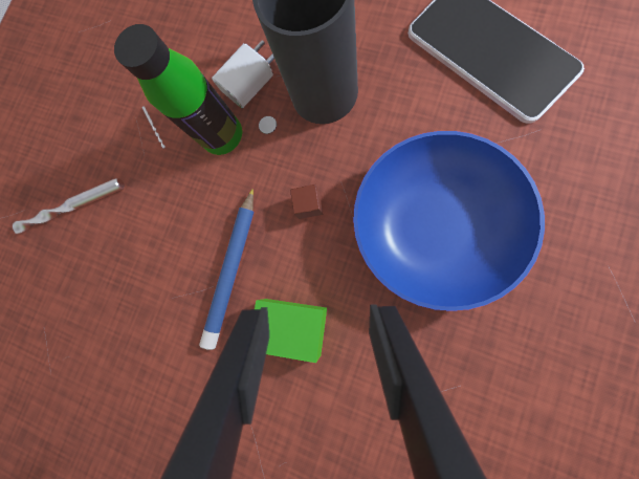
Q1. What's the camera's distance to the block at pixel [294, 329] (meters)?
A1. 0.258m

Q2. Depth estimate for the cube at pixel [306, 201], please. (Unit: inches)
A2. 10.9in

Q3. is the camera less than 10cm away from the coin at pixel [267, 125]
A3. No

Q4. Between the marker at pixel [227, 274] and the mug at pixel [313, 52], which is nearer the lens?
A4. The mug

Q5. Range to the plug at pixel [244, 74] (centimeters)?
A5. 30.0cm

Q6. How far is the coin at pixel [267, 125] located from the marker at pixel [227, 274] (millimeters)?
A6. 149mm

